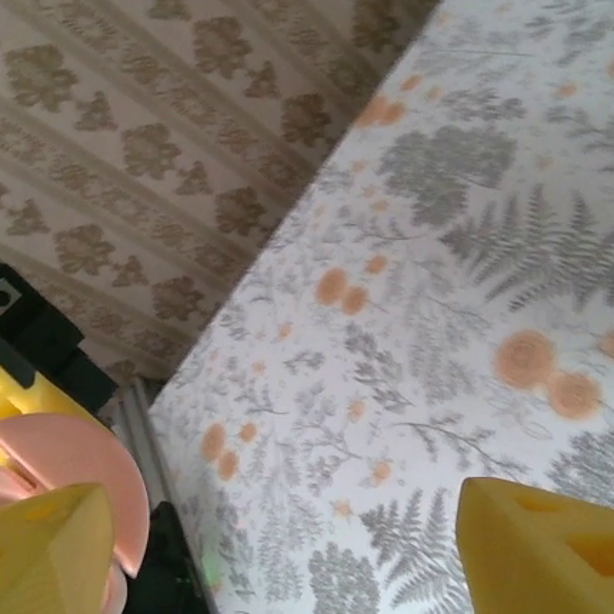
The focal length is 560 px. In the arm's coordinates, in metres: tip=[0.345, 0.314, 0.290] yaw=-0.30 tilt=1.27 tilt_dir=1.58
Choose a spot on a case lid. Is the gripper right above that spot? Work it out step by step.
Case lid: pixel (67, 466)
Going straight down, the gripper lands: right of the image
Error right in the image ≈ -0.046 m
Error up in the image ≈ 0.015 m
Image right, in the arm's axes = (cos(yaw), sin(yaw)) = (cos(-0.30), sin(-0.30)) = (0.955, -0.296)
Image up, in the arm's axes = (-sin(yaw), cos(yaw)) = (0.296, 0.955)
Move = error right × image right + error up × image up = -0.046 × (0.955, -0.296) + 0.015 × (0.296, 0.955) = (-0.039, 0.028) m
Target = tip + move = (0.345, 0.314) + (-0.039, 0.028) = (0.306, 0.342) m
Distance to move = √((-0.039)² + 0.028²) = 0.048 m
Lined up (within 0.02 m)? 0.048 ≥ 0.02, so no
